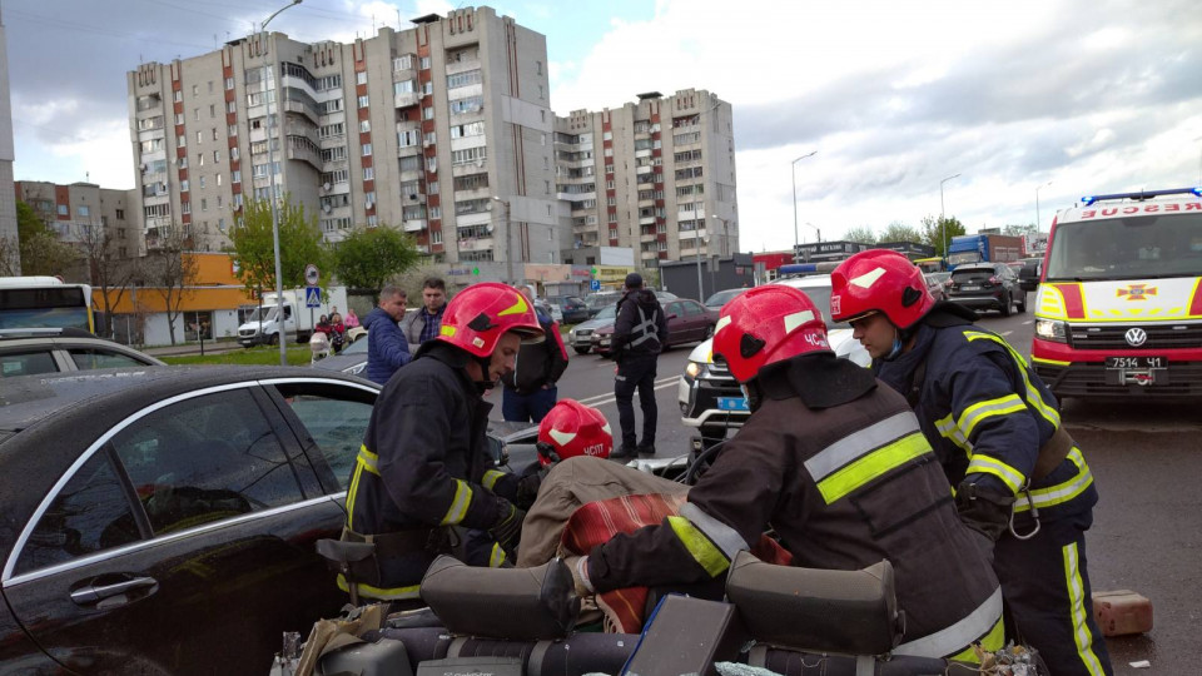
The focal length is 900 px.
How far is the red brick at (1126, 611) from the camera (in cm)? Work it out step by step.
Edge pixels: (1094, 613), (1153, 614)
Actual size ≈ 27.8 cm
Size in pixels = √((1153 − 1094)² + (614 − 613)²) = 59 px
Depth = focal length × actual size / size in pixels = 900 × 27.8 / 59 = 424.1 cm
